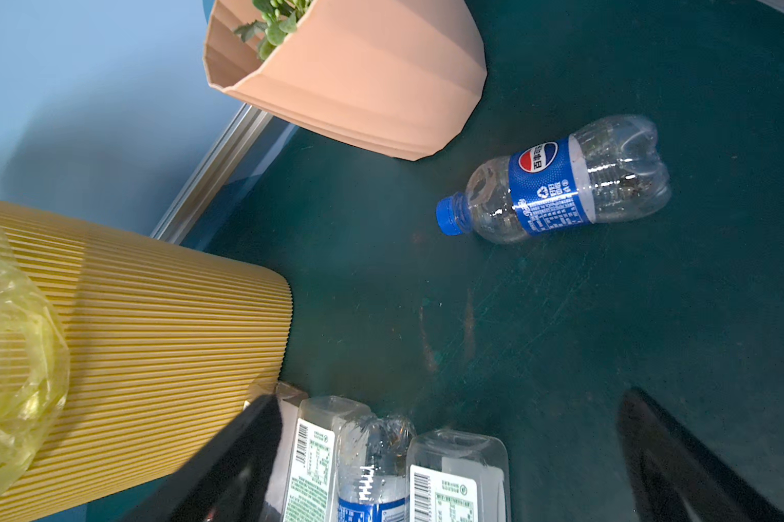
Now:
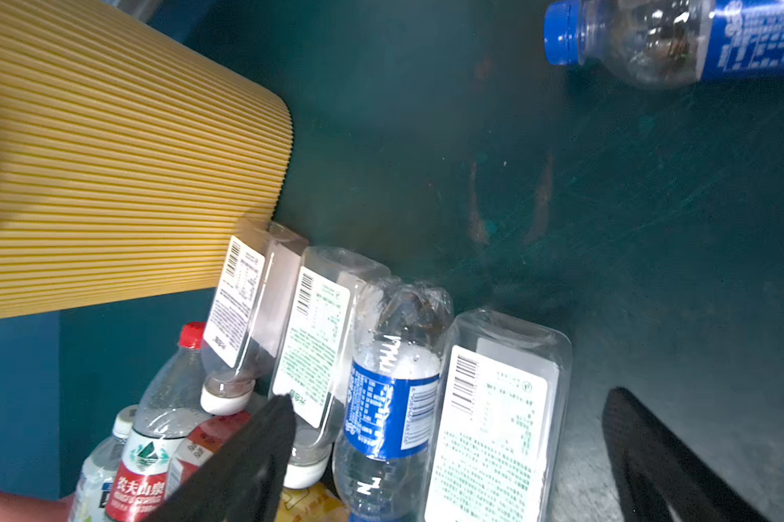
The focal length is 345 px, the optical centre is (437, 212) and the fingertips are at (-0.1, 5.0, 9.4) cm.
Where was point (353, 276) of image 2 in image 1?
[339, 419]
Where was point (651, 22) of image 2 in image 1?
[490, 211]
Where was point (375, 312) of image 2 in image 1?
[352, 448]
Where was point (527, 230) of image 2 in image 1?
[462, 355]
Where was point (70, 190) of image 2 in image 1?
[124, 388]
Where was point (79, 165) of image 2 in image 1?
[133, 367]
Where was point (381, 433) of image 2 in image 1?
out of view
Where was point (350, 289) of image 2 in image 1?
[334, 431]
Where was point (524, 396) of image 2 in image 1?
[463, 499]
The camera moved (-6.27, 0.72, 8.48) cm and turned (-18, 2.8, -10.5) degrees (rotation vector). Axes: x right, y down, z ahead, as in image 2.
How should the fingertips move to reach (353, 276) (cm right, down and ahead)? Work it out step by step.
In image 1: (339, 419)
Lens distortion: small
With the camera's turn undone = (339, 419) rotated by (18, -2.8, 10.5) degrees = (309, 274)
Parallax in x = 309 - 353 = -44 px
Pixels from centre = 309 - 437 = -128 px
Depth = (focal length · move right - pixels from centre · move ahead) / parallax = (345 · (-6.27) - (-128) · 8.48) / (-44) = (-2163.15 - (-1085.44)) / (-44) = -1077.71 / (-44) = 24.5 cm
Right of the camera ≈ -5.9 cm
Down from the camera ≈ 4.2 cm
Offset = (right, down, depth) - fingertips = (-5.9, 4.2, 24.5) - (-0.1, 5.0, 9.4) = (-5.8, -0.8, 15.1) cm
Would closing now pinch that exact spot? no
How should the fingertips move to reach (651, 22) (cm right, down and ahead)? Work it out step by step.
In image 1: (490, 211)
Lens distortion: small
With the camera's turn undone = (490, 211) rotated by (18, -2.8, 10.5) degrees = (484, 109)
Parallax in x = 484 - 651 = -167 px
Pixels from centre = 484 - 437 = 47 px
Depth = (focal length · move right - pixels from centre · move ahead) / parallax = (345 · (-6.27) - 47 · 8.48) / (-167) = (-2163.15 - 398.56) / (-167) = -2561.71 / (-167) = 15.3 cm
Right of the camera ≈ 9.5 cm
Down from the camera ≈ -7.9 cm
Offset = (right, down, depth) - fingertips = (9.5, -7.9, 15.3) - (-0.1, 5.0, 9.4) = (9.6, -12.9, 5.9) cm
Would closing now pinch that exact spot? no
